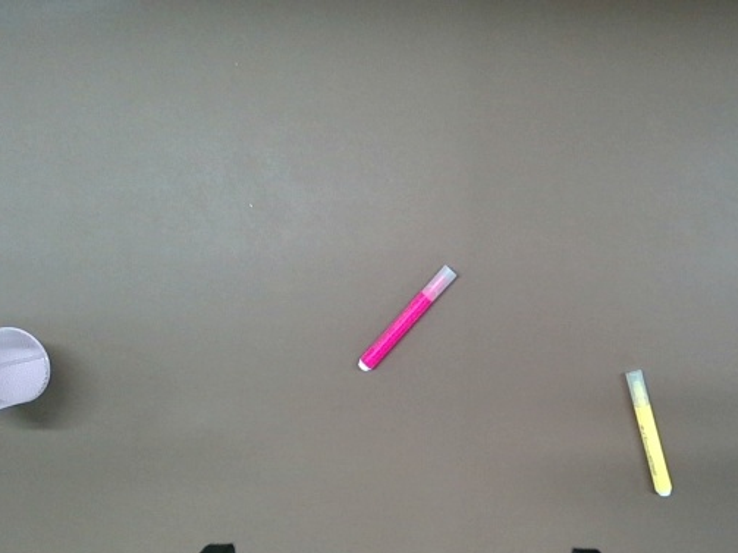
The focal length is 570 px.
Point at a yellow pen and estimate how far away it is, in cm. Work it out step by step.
Location: (634, 377)
Edges: (634, 372), (665, 494)
Span in the image = √((665 − 634)² + (494 − 372)²) = 126 px
Actual span ≈ 13.0 cm
Depth = focal length × actual span ÷ span in the image = 570 × 13.0 ÷ 126 = 58.8 cm
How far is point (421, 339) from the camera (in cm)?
57.3
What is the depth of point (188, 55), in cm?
54.4
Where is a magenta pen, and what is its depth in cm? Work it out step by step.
Location: (418, 307)
Edges: (362, 368), (451, 269)
Span in the image = √((451 − 362)² + (368 − 269)²) = 133 px
Actual span ≈ 13.3 cm
Depth = focal length × actual span ÷ span in the image = 570 × 13.3 ÷ 133 = 57.0 cm
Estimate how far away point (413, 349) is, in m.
0.575
